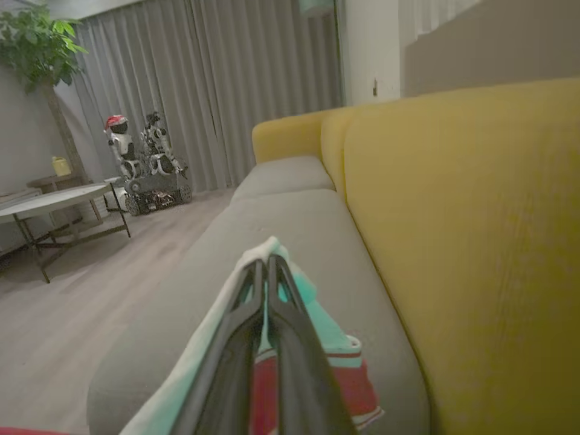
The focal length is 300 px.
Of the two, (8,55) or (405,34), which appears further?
(8,55)

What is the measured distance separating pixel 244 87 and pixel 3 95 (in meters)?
2.28

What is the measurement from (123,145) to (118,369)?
11.127ft

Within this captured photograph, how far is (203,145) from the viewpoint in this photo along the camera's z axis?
3583 mm

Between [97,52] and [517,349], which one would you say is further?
[97,52]

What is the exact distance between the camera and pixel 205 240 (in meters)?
0.96

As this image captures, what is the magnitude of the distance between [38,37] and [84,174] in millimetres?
1241

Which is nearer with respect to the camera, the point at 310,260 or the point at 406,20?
the point at 310,260

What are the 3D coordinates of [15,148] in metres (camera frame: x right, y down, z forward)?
(-2.495, -0.637, 2.485)

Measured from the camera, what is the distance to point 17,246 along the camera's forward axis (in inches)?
80.67

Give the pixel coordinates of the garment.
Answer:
(353, 386)

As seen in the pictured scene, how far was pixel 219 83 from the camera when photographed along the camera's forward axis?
133.35 inches

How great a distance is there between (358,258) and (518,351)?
1.393 ft

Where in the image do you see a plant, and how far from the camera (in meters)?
(34, 48), 2.504 meters

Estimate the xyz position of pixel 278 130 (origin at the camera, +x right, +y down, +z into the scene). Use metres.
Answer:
(-0.111, -0.760, 2.688)

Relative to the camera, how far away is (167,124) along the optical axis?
352.2 cm

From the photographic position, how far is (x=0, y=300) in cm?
153.0

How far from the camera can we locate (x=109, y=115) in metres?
3.48

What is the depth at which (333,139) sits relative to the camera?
1.64 meters

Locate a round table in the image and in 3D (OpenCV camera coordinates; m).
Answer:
(51, 202), at (-1.471, -0.097, 1.699)
